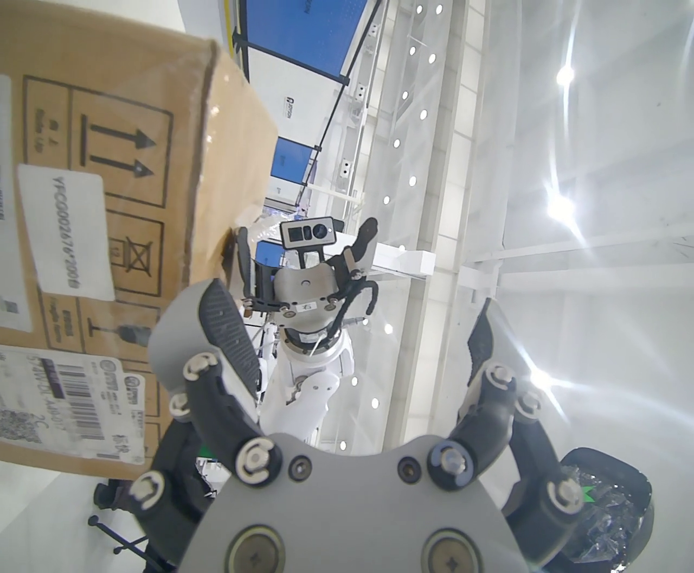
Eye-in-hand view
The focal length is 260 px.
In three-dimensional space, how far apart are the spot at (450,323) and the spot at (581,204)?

3.09 m

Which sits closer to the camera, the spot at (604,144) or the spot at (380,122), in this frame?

The spot at (604,144)

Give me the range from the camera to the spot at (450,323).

5.60 m

